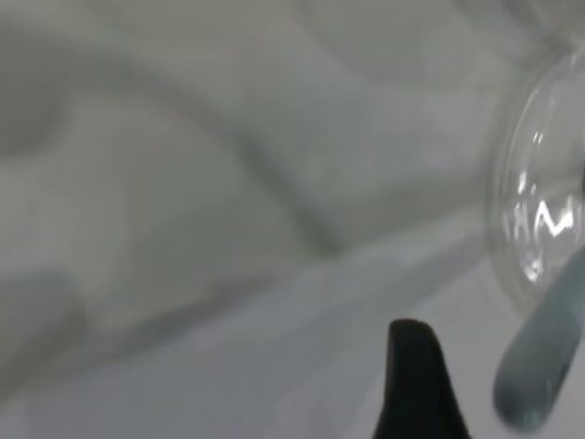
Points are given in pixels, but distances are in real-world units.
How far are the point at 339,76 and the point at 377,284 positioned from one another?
5.4 cm

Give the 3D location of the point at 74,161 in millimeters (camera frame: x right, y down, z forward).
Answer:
(-41, -11, 126)

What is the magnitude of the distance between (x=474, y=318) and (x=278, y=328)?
0.07m

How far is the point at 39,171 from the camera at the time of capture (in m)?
0.12

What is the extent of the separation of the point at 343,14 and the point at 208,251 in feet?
0.21

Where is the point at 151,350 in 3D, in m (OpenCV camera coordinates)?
(-0.029, 0.027, 0.138)

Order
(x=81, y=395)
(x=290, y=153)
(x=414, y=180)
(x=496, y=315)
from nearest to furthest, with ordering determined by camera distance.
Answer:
(x=81, y=395)
(x=290, y=153)
(x=414, y=180)
(x=496, y=315)

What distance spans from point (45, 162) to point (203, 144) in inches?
1.27

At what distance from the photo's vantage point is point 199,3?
0.14 metres

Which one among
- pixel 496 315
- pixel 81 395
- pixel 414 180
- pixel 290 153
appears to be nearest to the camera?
pixel 81 395

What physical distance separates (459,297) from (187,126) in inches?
3.78

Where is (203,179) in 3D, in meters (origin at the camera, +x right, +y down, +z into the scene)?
(-0.019, -0.009, 0.141)

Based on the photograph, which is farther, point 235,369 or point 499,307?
point 499,307

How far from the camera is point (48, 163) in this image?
4.85 inches

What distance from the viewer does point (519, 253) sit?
0.20m

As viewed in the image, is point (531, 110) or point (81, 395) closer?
point (81, 395)

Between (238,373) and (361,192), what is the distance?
0.175 feet

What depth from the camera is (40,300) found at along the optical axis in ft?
0.41

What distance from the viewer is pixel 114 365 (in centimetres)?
13.3

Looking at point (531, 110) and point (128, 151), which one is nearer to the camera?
point (128, 151)

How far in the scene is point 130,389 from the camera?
136 millimetres

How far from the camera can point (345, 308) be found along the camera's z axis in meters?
0.17

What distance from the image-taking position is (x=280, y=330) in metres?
0.16
